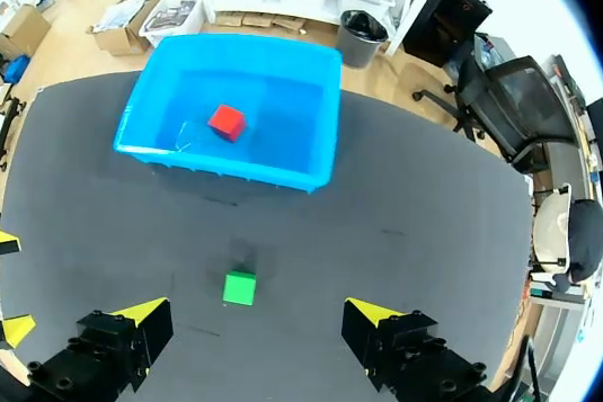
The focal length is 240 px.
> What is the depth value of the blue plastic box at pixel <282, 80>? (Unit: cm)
Approximately 27.9 cm.
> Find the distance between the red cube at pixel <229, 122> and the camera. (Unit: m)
Approximately 0.245 m.
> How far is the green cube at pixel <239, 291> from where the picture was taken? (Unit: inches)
Approximately 9.3 in.
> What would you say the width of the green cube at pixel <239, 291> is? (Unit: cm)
Approximately 3.1 cm.
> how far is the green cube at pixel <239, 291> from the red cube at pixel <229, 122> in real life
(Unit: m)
Approximately 0.181 m.
